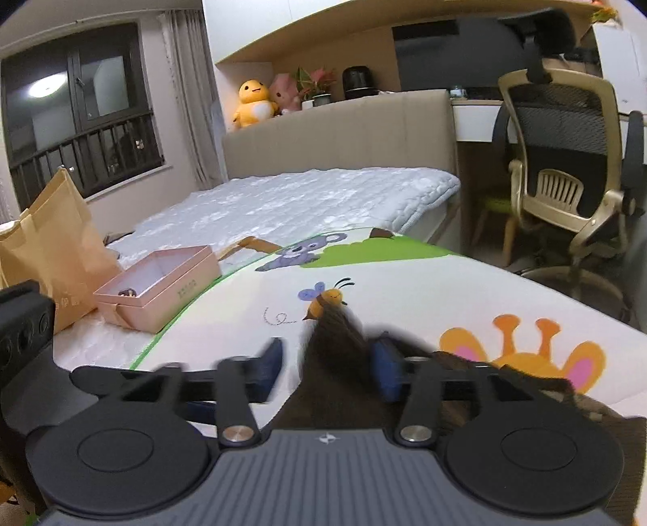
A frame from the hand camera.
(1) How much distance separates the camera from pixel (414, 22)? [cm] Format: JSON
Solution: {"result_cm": 120.6}
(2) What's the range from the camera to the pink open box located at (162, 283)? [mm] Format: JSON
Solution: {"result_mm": 433}
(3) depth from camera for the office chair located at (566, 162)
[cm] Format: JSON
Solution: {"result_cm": 74.4}
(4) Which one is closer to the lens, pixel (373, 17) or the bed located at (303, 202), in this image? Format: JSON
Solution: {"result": "bed located at (303, 202)"}
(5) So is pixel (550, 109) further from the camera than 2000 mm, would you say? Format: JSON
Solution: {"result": false}
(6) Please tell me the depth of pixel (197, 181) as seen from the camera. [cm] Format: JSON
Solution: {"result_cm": 249.4}
